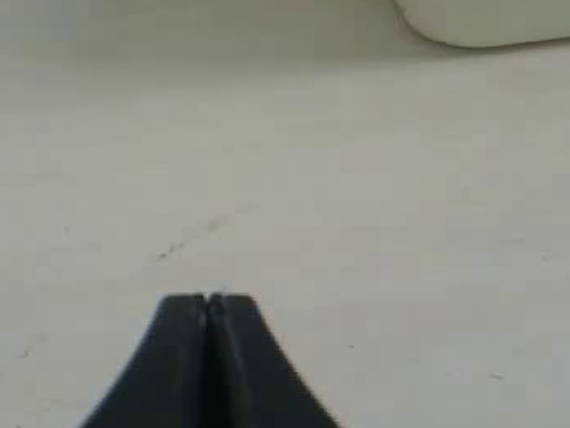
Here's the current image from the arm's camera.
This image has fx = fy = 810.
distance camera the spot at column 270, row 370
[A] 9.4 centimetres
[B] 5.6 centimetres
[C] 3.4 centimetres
A
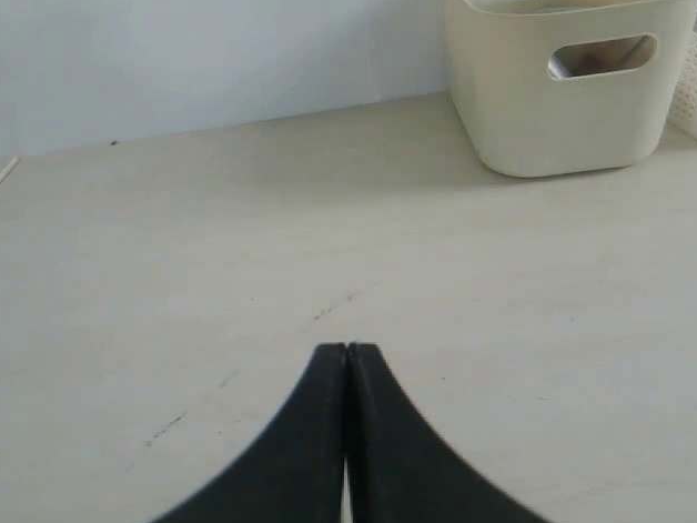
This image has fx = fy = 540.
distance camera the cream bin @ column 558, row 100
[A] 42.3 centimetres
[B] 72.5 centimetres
A
